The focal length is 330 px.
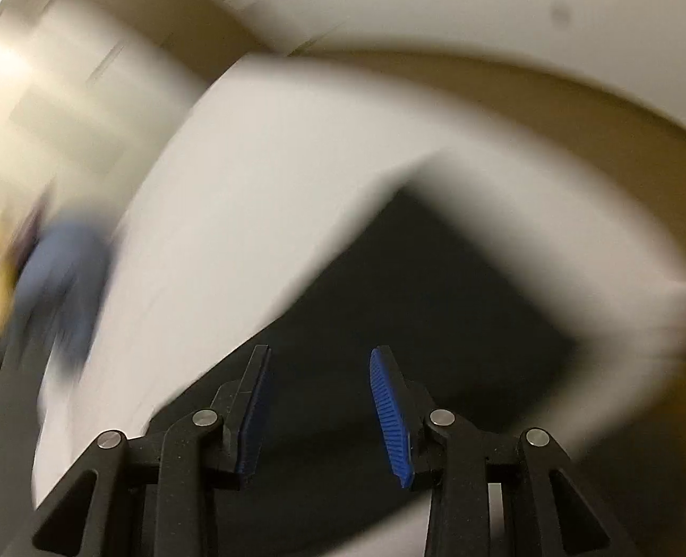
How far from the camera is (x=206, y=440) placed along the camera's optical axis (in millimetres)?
72

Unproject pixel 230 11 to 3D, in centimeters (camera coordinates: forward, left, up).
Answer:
(210.1, 97.3, 241.4)

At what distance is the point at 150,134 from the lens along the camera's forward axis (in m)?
2.26

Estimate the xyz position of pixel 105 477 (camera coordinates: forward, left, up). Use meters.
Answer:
(0.051, 0.055, -0.047)

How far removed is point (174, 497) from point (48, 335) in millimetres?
1516

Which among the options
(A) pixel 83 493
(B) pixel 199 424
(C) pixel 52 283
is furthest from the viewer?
(C) pixel 52 283

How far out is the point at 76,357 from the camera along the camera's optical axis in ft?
3.25

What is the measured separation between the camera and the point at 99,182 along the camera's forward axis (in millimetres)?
2144

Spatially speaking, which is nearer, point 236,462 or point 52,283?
point 236,462

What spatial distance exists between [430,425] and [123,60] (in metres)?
3.29

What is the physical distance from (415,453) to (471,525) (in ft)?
0.09

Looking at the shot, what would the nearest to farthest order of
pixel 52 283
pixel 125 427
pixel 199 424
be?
pixel 199 424, pixel 125 427, pixel 52 283

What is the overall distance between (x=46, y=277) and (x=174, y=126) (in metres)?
2.07

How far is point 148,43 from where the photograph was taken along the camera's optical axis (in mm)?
1942

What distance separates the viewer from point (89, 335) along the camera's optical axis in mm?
990

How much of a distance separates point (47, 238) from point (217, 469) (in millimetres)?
1707

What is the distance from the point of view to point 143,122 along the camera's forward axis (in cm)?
219.3

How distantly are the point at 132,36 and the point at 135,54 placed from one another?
0.669 feet

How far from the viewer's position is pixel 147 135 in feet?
7.35

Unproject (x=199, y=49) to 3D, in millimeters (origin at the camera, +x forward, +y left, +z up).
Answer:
(2191, 1245, 2054)

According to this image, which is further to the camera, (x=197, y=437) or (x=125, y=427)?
(x=125, y=427)

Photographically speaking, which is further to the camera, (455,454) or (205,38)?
(205,38)

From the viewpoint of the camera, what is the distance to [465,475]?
6.2 centimetres
